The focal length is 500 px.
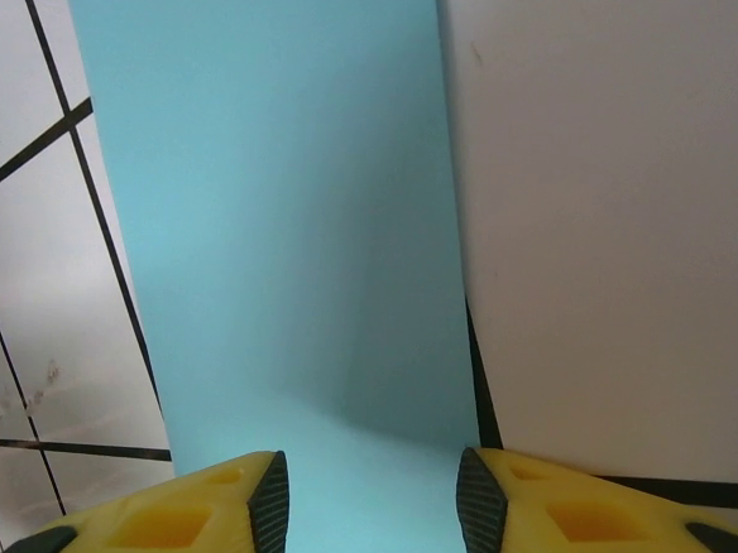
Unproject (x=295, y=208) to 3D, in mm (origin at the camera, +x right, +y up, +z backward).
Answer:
(-15, 14, -100)

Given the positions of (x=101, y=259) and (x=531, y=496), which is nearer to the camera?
(x=531, y=496)

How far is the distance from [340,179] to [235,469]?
5.4cm

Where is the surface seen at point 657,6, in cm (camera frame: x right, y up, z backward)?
(3.6, 3.3, -6.2)

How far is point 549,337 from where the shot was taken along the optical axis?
7.8 cm

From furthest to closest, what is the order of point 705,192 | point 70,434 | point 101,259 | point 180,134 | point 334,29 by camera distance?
point 70,434, point 101,259, point 180,134, point 334,29, point 705,192

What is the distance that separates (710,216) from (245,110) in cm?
8.3

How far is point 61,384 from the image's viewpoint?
177 millimetres

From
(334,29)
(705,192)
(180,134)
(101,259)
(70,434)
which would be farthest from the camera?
(70,434)

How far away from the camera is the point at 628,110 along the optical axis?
0.066 meters

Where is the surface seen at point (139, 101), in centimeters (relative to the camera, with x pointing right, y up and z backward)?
(-5.5, 4.2, -11.9)

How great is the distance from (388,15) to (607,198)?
0.147 feet

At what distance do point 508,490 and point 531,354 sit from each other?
22 millimetres

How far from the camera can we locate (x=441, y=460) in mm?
95

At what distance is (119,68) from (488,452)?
0.391ft

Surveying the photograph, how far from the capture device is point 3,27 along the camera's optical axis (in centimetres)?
14.4

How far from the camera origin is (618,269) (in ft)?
0.233

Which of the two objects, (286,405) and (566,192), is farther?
(286,405)

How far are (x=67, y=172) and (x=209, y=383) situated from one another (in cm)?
7.5

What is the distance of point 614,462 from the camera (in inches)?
3.03

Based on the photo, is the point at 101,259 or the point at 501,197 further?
the point at 101,259

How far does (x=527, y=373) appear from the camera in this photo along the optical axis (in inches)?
3.21

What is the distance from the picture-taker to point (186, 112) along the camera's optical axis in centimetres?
11.1
